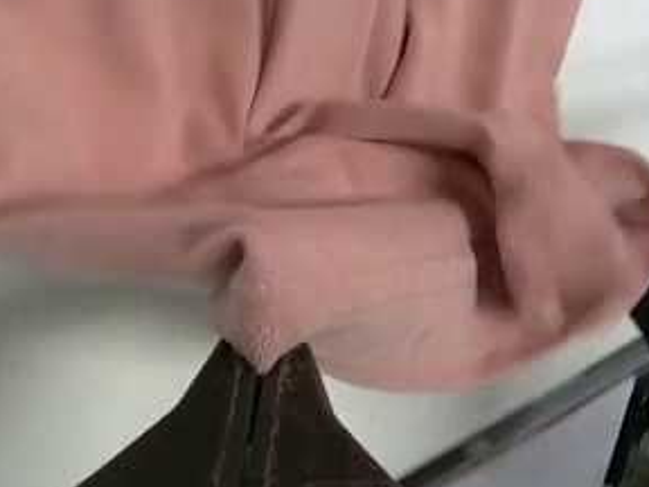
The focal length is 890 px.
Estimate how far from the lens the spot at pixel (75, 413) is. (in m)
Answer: I'd estimate 0.216 m.
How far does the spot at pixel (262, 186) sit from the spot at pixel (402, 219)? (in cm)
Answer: Roughly 3.2 cm.
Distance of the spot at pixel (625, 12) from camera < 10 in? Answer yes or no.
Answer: No
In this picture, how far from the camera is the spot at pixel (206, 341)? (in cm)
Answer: Close to 24.0 cm.
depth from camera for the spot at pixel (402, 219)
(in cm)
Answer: I'd estimate 18.6 cm.
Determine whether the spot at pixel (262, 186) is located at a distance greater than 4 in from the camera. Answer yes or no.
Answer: Yes
